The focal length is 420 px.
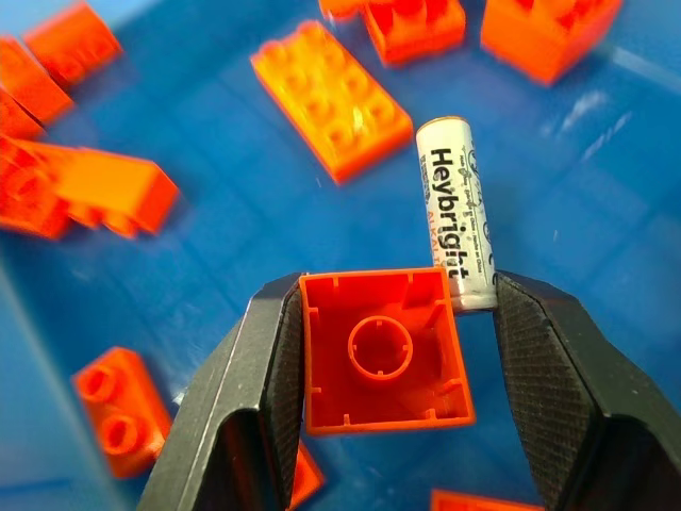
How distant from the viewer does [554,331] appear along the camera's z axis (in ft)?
0.233

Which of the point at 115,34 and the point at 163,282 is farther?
the point at 115,34

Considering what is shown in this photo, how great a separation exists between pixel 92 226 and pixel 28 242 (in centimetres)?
2.7

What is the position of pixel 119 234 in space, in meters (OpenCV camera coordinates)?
(-0.078, -0.007, 0.151)

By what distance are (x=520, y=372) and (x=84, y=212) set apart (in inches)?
5.65

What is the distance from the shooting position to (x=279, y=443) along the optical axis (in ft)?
0.219

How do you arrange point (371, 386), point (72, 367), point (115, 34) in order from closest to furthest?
1. point (371, 386)
2. point (72, 367)
3. point (115, 34)

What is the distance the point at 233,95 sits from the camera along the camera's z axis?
0.574 ft

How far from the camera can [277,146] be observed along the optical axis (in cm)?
15.9

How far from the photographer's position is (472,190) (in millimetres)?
109

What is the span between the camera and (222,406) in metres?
0.062

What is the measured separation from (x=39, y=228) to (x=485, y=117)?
162mm

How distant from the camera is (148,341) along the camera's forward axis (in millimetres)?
135

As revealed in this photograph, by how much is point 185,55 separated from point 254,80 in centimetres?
4.2

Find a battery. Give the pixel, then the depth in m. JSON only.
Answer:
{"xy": [461, 207], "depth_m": 0.107}

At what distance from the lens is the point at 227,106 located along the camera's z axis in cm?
17.3

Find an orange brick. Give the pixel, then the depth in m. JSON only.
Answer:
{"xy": [385, 365], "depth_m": 0.098}

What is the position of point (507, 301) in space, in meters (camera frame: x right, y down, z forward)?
(0.039, 0.011, 0.095)

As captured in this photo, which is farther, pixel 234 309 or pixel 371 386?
pixel 234 309
